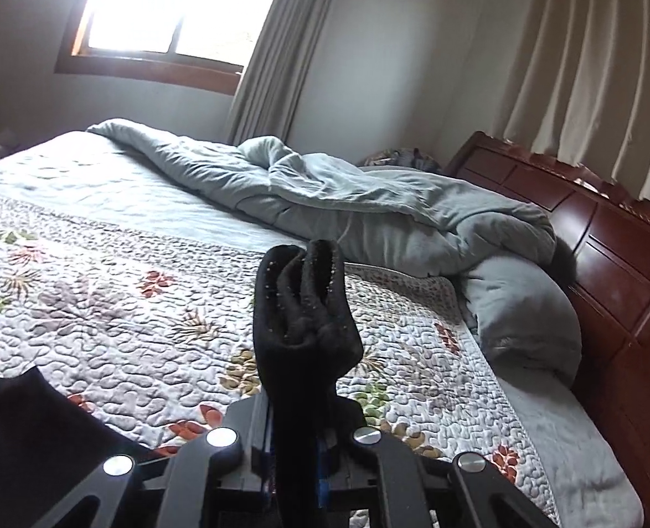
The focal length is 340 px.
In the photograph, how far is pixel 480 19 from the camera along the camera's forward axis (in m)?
1.90

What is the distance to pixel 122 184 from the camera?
0.99 metres

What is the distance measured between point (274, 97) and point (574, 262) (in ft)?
5.77

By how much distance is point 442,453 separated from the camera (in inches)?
16.27

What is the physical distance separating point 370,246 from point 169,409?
0.67 m

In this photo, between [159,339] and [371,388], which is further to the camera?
[371,388]

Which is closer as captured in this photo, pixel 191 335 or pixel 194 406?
pixel 194 406

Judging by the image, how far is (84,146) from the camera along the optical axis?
115.5cm

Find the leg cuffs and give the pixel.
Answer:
[301,295]

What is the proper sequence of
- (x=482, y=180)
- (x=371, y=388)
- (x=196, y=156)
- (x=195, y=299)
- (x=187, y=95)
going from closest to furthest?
(x=371, y=388), (x=195, y=299), (x=196, y=156), (x=482, y=180), (x=187, y=95)

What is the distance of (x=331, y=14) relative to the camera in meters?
1.71

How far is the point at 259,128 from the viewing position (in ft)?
6.27

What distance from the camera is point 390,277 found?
0.87 meters

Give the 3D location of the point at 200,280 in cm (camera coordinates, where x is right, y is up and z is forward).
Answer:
(-24.3, -3.1, 63.5)

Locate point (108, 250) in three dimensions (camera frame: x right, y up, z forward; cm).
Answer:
(-45.7, 3.5, 61.7)

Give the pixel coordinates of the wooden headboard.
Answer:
[641, 295]

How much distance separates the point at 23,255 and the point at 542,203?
1637 millimetres

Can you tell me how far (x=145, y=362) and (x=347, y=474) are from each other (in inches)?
16.28

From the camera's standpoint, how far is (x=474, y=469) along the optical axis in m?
0.06
